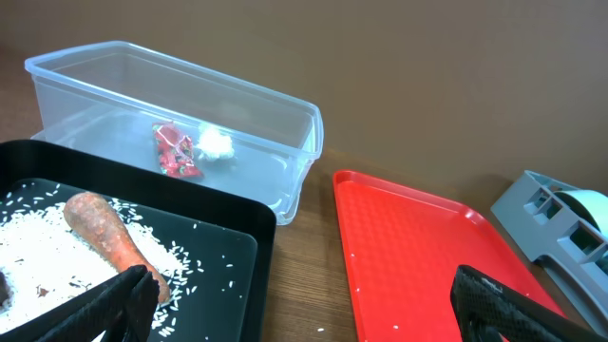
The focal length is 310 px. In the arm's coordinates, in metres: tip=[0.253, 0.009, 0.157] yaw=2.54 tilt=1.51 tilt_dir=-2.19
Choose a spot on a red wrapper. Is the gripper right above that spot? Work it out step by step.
Red wrapper: at (174, 142)
Spot straight below the gripper: below the picture
Error right in the picture ~ -0.114 m
Error up in the picture ~ 0.236 m
Picture right, in the arm's axes = (cos(yaw), sin(yaw)) = (cos(2.54), sin(2.54)) = (-0.824, 0.566)
Picture up, in the arm's axes = (-sin(yaw), cos(yaw)) = (-0.566, -0.824)
Move = error right * picture right + error up * picture up = -0.114 * (-0.824, 0.566) + 0.236 * (-0.566, -0.824) = (-0.040, -0.259) m
Target = tip + move = (0.253, 0.009) + (-0.040, -0.259) = (0.213, -0.250) m
Length of the move = sqrt((-0.040)**2 + (-0.259)**2) = 0.262 m
Lined up (within 0.02 m)? 0.262 >= 0.02, so no
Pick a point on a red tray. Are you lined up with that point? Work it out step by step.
Red tray: at (414, 234)
Spot straight below the gripper: below the picture
Error right in the picture ~ 0.228 m
Error up in the picture ~ 0.285 m
Picture right, in the arm's axes = (cos(yaw), sin(yaw)) = (cos(2.54), sin(2.54)) = (-0.824, 0.566)
Picture up, in the arm's axes = (-sin(yaw), cos(yaw)) = (-0.566, -0.824)
Move = error right * picture right + error up * picture up = 0.228 * (-0.824, 0.566) + 0.285 * (-0.566, -0.824) = (-0.349, -0.106) m
Target = tip + move = (0.253, 0.009) + (-0.349, -0.106) = (-0.096, -0.097) m
Length of the move = sqrt((-0.349)**2 + (-0.106)**2) = 0.365 m
Lined up (within 0.02 m)? 0.365 >= 0.02, so no
